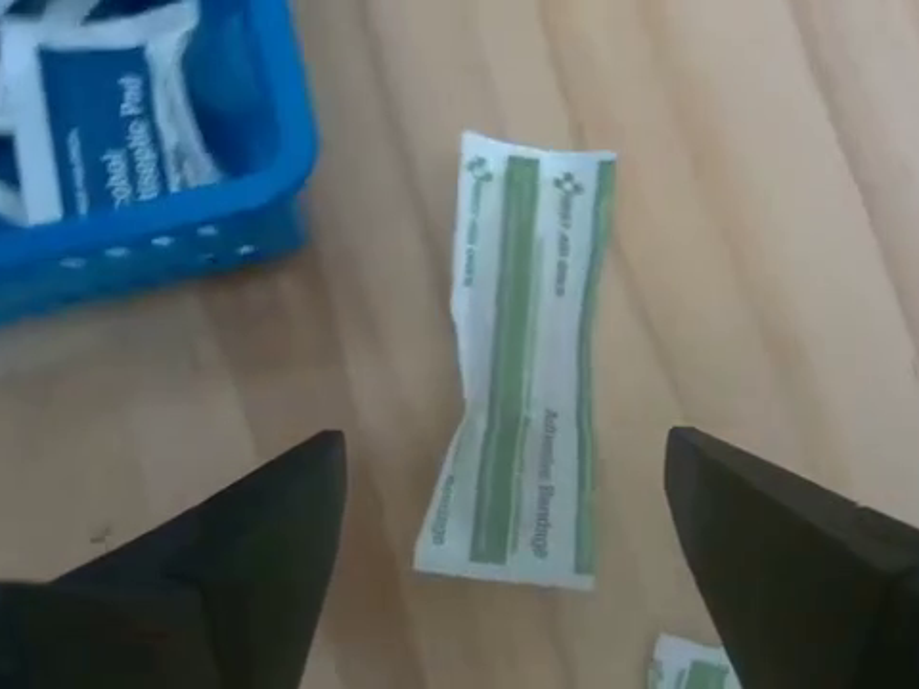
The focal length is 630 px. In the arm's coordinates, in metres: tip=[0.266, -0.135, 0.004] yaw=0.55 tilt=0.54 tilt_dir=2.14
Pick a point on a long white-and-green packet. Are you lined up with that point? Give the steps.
Long white-and-green packet: at (525, 356)
Where the gripper would land: (508, 455)
Error right in the image ≈ 0.004 m
Error up in the image ≈ 0.020 m
Image right, in the arm's axes = (cos(yaw), sin(yaw)) = (cos(0.55), sin(0.55)) = (0.853, 0.523)
Image up, in the arm's axes = (-sin(yaw), cos(yaw)) = (-0.523, 0.853)
Move = error right · image right + error up · image up = 0.004 · (0.853, 0.523) + 0.020 · (-0.523, 0.853) = (-0.007, 0.019) m
Target = tip + move = (0.266, -0.135) + (-0.007, 0.019) = (0.259, -0.116) m
Length of the move = √((-0.007)² + 0.019²) = 0.02025 m
Lined up (within 0.02 m)? 0.02025 ≥ 0.02, so no
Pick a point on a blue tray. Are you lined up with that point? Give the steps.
Blue tray: at (75, 257)
Where the gripper would land: (508, 455)
Error right in the image ≈ -0.062 m
Error up in the image ≈ 0.026 m
Image right, in the arm's axes = (cos(yaw), sin(yaw)) = (cos(0.55), sin(0.55)) = (0.853, 0.523)
Image up, in the arm's axes = (-sin(yaw), cos(yaw)) = (-0.523, 0.853)
Move = error right · image right + error up · image up = -0.062 · (0.853, 0.523) + 0.026 · (-0.523, 0.853) = (-0.066, -0.010) m
Target = tip + move = (0.266, -0.135) + (-0.066, -0.010) = (0.200, -0.145) m
Length of the move = √((-0.066)² + (-0.010)²) = 0.067 m
Lined up (within 0.02 m)? 0.067 ≥ 0.02, so no
